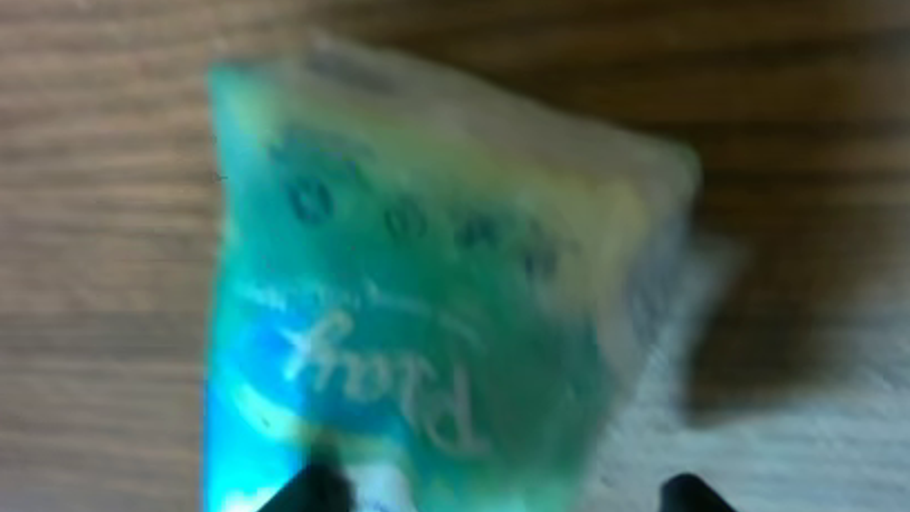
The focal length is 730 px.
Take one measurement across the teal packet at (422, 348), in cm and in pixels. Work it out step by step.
Physical size ≈ 4.6 cm
Edges: (218, 282), (609, 410)
Size in the image = √((609 − 218)² + (410 − 282)²) = 411 px
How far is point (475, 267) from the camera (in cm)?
7.2
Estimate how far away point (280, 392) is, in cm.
8.5
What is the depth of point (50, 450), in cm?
15.2
